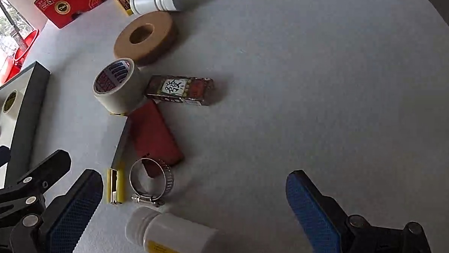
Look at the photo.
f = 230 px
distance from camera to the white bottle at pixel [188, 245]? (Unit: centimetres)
The camera is 12.0 cm from the white bottle at pixel [188, 245].
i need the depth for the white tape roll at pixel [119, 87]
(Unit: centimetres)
I'd estimate 20.3 cm.
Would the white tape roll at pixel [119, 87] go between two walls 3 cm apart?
no
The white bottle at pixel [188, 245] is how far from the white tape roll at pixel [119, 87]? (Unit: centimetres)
My estimate is 14.5 cm.
